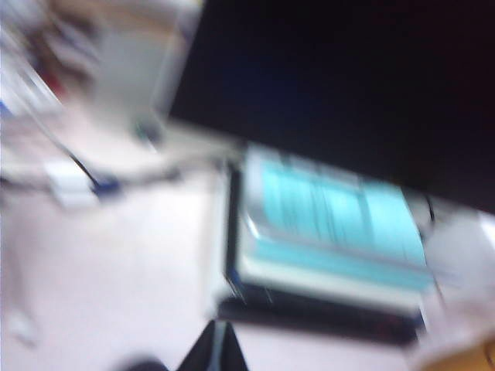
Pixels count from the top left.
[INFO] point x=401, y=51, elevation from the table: 312 mm.
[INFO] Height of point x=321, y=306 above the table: 46 mm.
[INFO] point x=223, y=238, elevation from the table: 46 mm.
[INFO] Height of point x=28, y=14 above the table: 66 mm.
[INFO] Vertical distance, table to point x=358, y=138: 225 mm.
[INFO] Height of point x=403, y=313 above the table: 48 mm.
